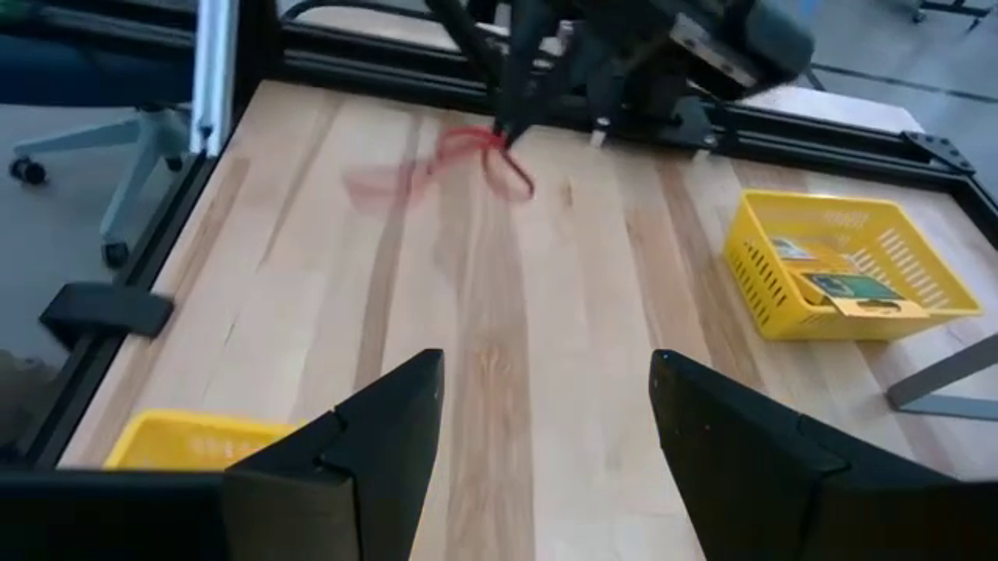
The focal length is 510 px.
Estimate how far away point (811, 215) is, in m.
0.41
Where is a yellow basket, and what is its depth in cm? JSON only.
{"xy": [864, 226], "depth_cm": 42.3}
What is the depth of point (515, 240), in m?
0.39
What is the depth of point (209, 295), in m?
0.31
